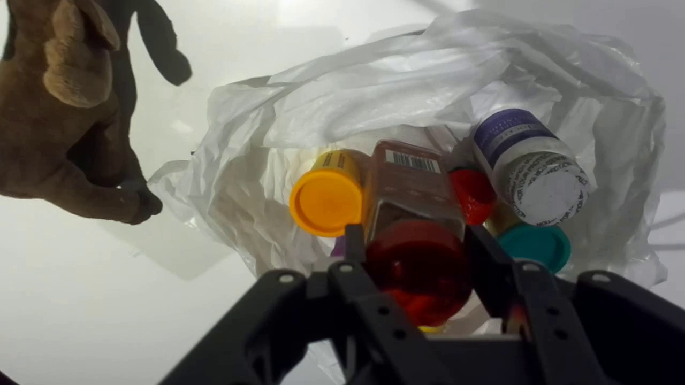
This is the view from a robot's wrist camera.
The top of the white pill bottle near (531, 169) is 9 centimetres above the table.
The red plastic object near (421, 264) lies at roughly 15 centimetres from the camera.
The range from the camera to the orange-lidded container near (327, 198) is 26 centimetres.
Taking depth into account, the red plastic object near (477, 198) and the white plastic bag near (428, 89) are 8 centimetres apart.
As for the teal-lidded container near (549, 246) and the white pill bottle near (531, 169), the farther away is the teal-lidded container.
